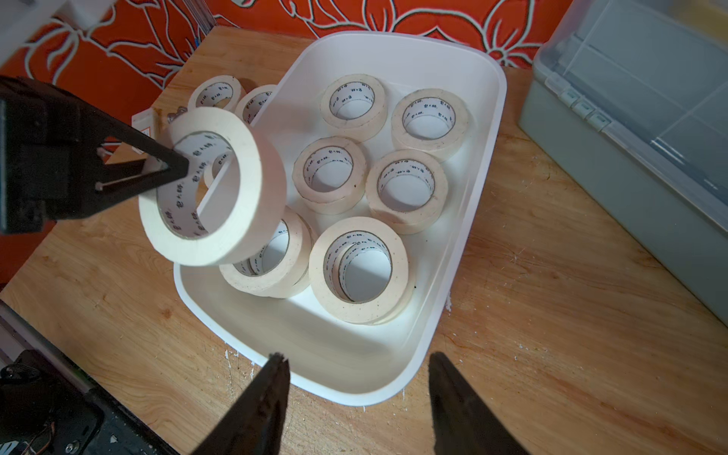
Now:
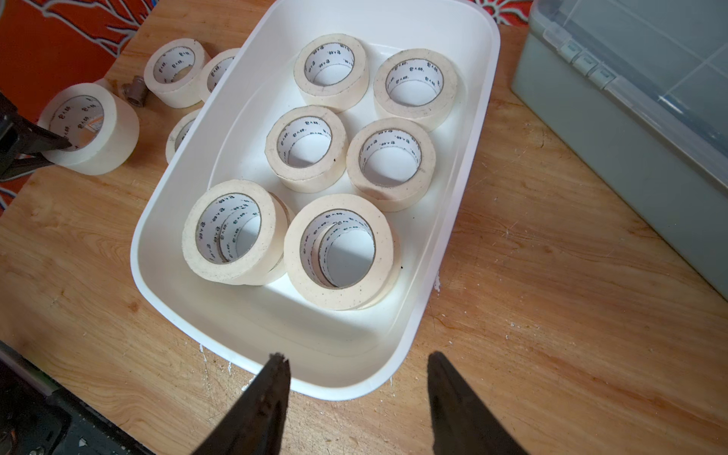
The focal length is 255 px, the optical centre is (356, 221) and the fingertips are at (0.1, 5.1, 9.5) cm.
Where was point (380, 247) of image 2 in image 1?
[396, 266]
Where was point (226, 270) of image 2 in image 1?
[256, 282]
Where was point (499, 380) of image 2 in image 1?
[508, 400]
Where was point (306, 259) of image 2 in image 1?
[328, 275]
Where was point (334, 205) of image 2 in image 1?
[354, 227]
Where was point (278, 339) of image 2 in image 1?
[299, 349]
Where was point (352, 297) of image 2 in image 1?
[370, 311]
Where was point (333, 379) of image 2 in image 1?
[347, 386]
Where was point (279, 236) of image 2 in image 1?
[304, 253]
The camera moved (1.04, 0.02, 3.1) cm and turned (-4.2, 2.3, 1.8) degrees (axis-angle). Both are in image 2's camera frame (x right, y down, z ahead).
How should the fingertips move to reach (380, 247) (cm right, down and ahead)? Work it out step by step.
Same point in image 1: (396, 266)
Lens distortion: small
Corrected for the turn = (396, 266) rotated by (4.2, -2.3, -1.8) degrees = (386, 246)
Parallax in x = 386 - 380 = 6 px, too small to triangulate
Depth by eye: about 26.2 cm
Right of the camera: about 2.5 cm
Down from the camera: about 2.4 cm
Offset = (right, down, depth) - fingertips = (2.5, 2.4, 26.2) - (0.1, 5.1, 9.5) = (2.4, -2.7, 16.7) cm
Between the fingers? no
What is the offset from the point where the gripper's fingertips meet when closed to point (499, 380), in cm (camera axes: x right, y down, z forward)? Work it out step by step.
Same point in image 1: (508, 400)
Lens distortion: small, but non-square pixels can throw off triangulation
Depth by eye: about 27.6 cm
Right of the camera: about 15.5 cm
Down from the camera: about 16.0 cm
Offset = (right, down, depth) - fingertips = (15.5, 16.0, 27.6) - (0.1, 5.1, 9.5) = (15.4, 10.9, 18.1) cm
Between the fingers? no
